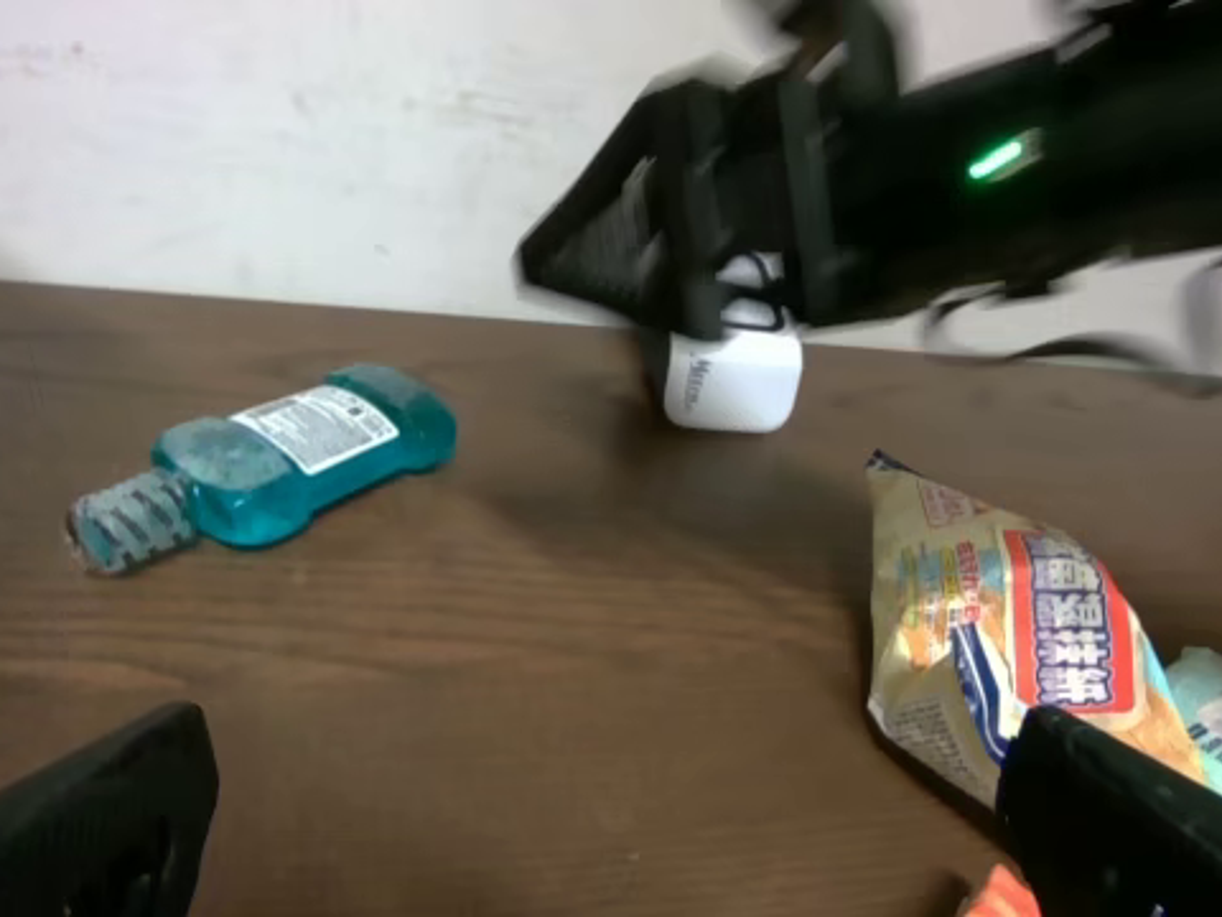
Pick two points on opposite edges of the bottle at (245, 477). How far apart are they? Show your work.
Real size ≈ 17.7 cm
Edges: (69, 537), (445, 410)
Size in the image = √((445 − 69)² + (537 − 410)²) = 397 px
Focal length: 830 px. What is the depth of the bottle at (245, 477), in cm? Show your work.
Depth = focal length × real size ÷ size in the image = 830 × 17.7 ÷ 397 = 37.0 cm
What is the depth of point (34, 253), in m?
0.532
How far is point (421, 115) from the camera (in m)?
0.534
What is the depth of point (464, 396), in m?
0.514
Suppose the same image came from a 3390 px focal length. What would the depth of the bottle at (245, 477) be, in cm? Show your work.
Depth = focal length × real size ÷ size in the image = 3390 × 17.7 ÷ 397 = 151.1 cm
